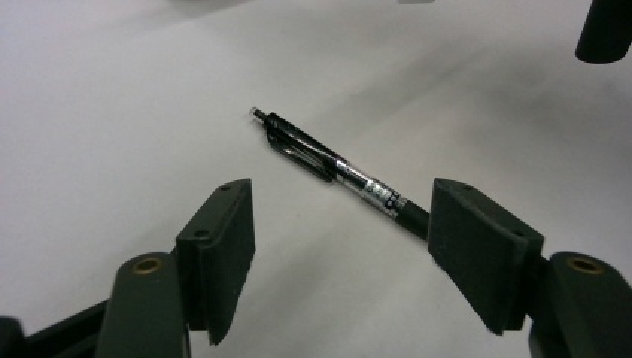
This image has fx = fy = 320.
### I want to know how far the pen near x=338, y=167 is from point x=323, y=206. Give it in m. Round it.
0.02m

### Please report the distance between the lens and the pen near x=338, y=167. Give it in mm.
165mm

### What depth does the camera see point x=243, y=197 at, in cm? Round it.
9cm

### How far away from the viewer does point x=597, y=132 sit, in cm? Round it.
22cm

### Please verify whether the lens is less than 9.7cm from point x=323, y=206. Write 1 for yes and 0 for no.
0

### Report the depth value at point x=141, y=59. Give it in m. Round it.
0.20m

